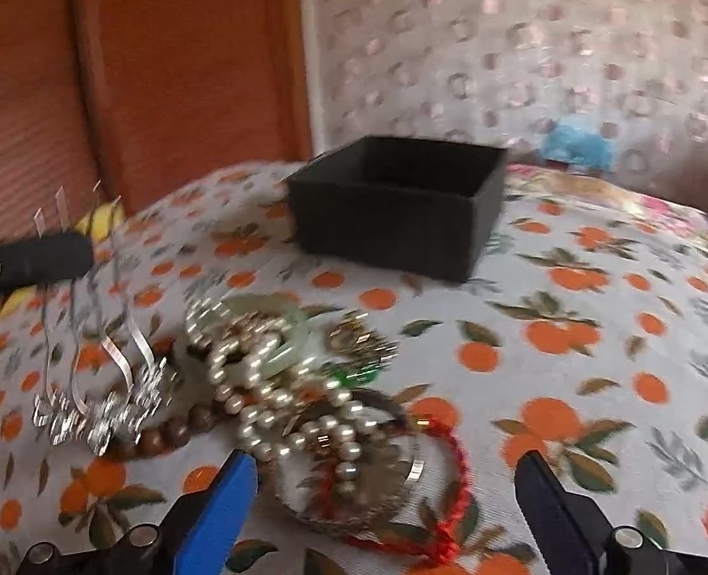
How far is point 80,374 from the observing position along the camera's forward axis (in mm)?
205

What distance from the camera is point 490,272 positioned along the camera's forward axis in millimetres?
245

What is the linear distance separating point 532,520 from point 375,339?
124mm

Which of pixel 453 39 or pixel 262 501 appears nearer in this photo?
pixel 262 501

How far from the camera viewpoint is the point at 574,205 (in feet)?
1.064

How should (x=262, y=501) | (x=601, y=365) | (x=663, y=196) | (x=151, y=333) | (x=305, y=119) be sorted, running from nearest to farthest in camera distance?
(x=262, y=501)
(x=601, y=365)
(x=151, y=333)
(x=663, y=196)
(x=305, y=119)

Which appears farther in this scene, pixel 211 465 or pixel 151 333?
pixel 151 333

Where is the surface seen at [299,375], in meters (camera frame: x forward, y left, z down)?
(0.171, 0.024, 0.039)

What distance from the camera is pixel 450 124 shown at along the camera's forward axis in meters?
1.988

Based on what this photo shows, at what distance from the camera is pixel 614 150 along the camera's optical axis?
5.257ft

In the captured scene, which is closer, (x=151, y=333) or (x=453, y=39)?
(x=151, y=333)

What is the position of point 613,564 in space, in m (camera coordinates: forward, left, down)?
(0.050, -0.051, 0.052)

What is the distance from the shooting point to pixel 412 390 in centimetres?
17.2

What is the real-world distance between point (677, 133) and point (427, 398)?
2.101m

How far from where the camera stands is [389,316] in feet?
0.712

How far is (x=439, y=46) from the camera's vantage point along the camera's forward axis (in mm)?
1772

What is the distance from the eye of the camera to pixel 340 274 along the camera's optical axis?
0.258 metres

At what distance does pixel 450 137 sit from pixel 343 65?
0.760 metres

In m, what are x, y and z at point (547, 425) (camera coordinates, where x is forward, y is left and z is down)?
(0.146, -0.082, 0.057)

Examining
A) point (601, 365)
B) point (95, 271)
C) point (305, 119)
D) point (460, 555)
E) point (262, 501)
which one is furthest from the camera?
point (305, 119)

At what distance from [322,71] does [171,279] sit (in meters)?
2.263

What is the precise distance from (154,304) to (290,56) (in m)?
1.326

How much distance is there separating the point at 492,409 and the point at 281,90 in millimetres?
1396
